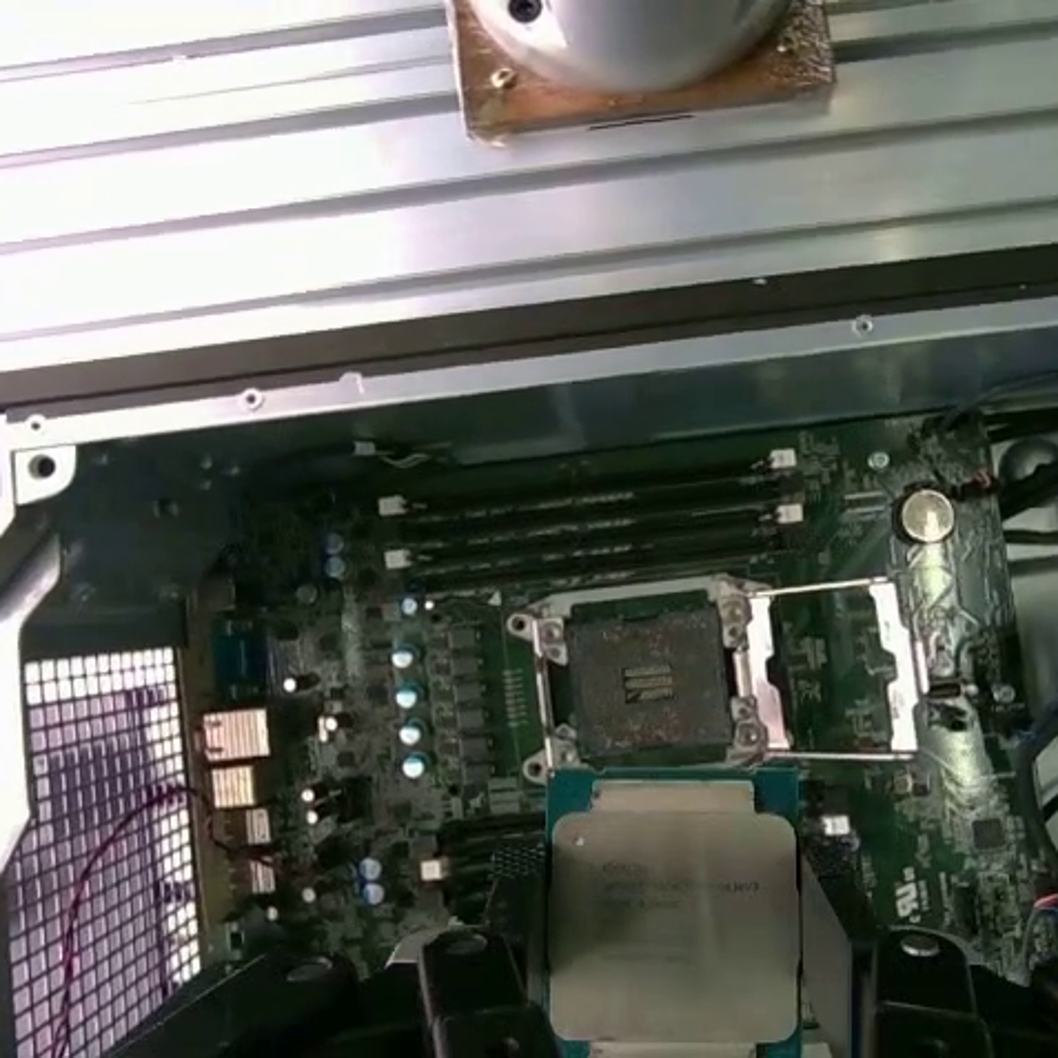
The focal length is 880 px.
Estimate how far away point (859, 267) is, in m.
0.194
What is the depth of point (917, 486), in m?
0.339
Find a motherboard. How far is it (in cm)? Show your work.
Location: (440, 635)
Opposite edges: (202, 728), (1022, 694)
Size in the image = sqrt((1022 - 202)^2 + (728 - 694)^2) = 821 px
True size: about 30.3 cm
Distance from the camera = focal length * true size / size in the image = 880 * 30.3 / 821 = 32.5 cm
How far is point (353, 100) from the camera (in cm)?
37.6
